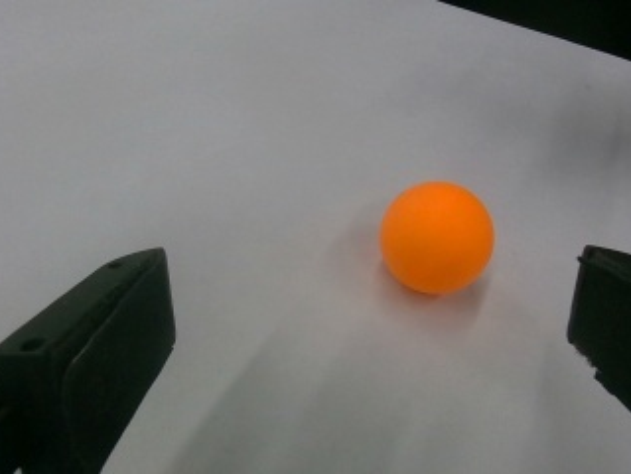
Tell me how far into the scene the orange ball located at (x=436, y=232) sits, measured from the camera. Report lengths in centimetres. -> Roughly 13.9 centimetres from the viewpoint.
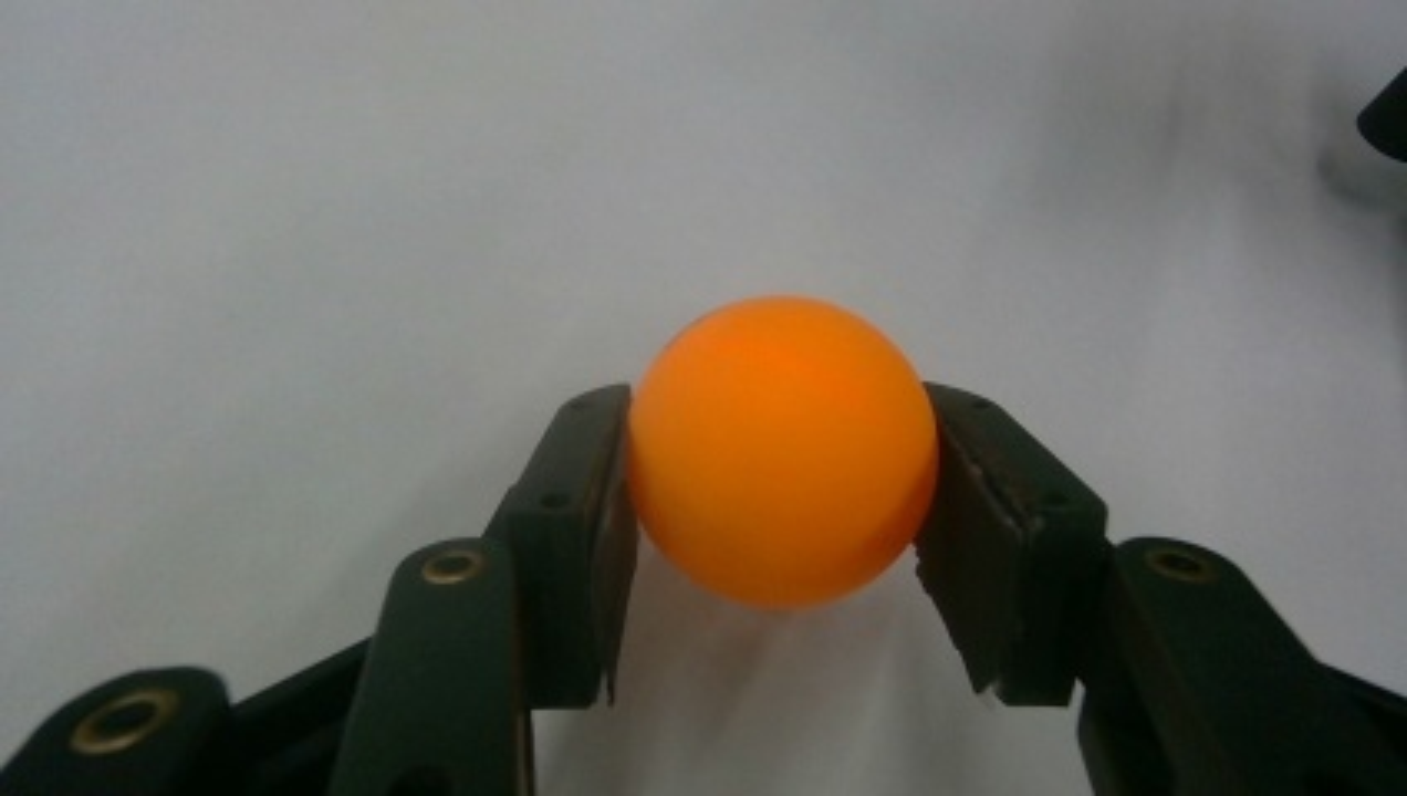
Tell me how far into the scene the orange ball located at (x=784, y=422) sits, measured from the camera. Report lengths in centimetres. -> Roughly 6.9 centimetres from the viewpoint.
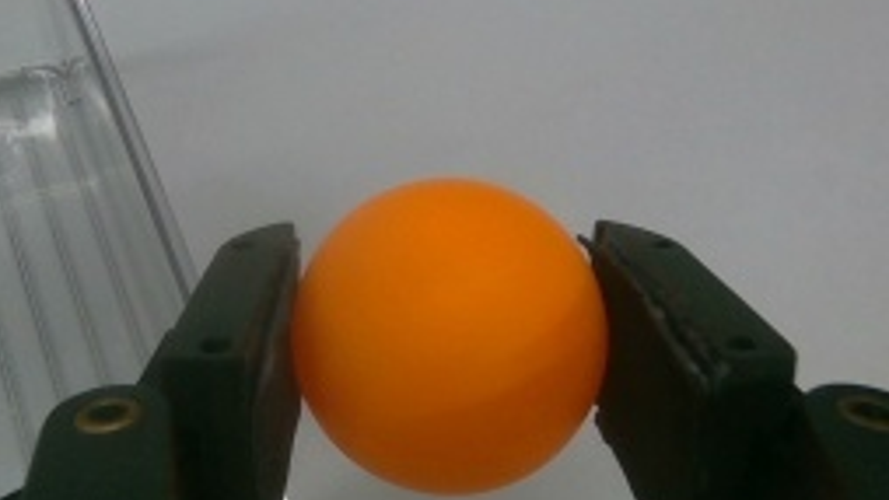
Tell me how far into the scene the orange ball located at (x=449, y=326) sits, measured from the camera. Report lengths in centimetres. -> Roughly 7.9 centimetres from the viewpoint.
